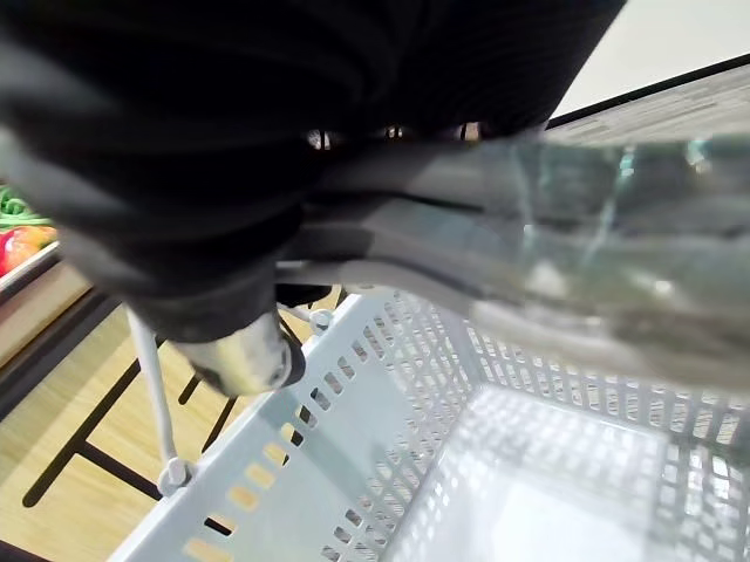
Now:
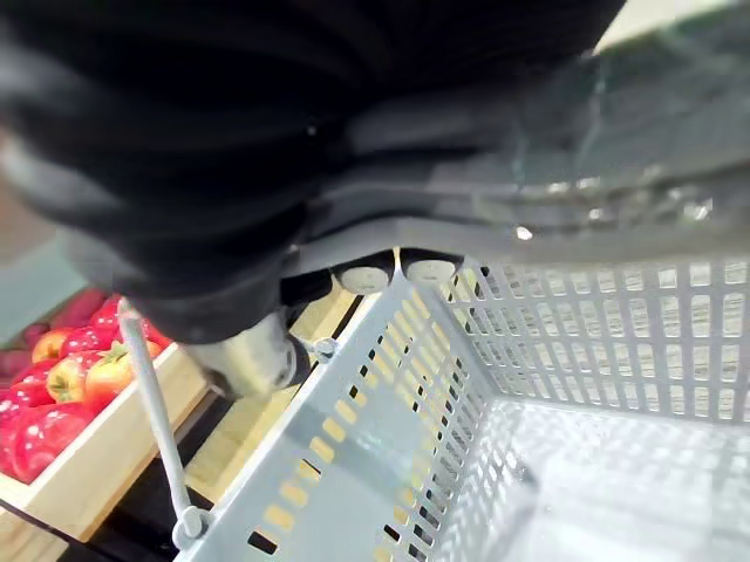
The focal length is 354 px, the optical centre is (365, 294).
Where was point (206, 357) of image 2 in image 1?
on the gripper
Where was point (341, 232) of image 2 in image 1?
moved
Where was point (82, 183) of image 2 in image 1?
on the gripper
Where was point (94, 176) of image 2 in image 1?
on the gripper
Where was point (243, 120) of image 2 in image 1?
on the gripper
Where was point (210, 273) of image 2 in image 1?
on the gripper
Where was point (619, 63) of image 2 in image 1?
on the gripper
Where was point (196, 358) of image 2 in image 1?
on the gripper
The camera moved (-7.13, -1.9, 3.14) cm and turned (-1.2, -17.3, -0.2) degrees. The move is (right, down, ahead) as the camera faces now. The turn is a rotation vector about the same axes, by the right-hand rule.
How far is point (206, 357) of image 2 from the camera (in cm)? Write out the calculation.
In image 1: it moves with the camera, so can't triangulate
Estimated depth ≈ 8.7 cm
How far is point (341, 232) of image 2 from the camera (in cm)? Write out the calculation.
In image 1: it moved, so can't triangulate
Estimated depth ≈ 8.2 cm
